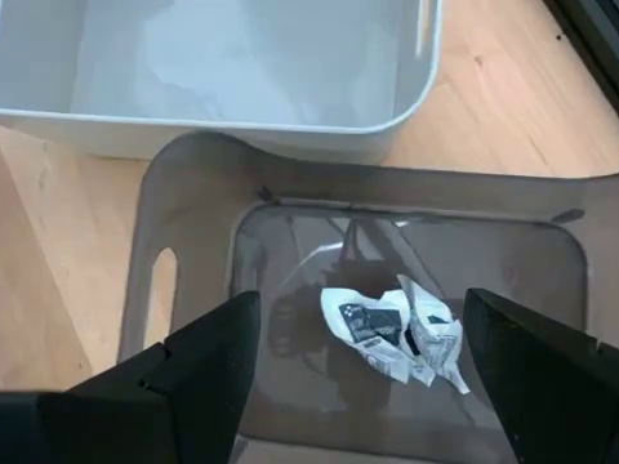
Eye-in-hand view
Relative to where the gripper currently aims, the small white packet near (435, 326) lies 2 inches to the right and 2 inches down.
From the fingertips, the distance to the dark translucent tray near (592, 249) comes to 6 inches.
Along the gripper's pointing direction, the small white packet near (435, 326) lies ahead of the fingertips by 2 inches.
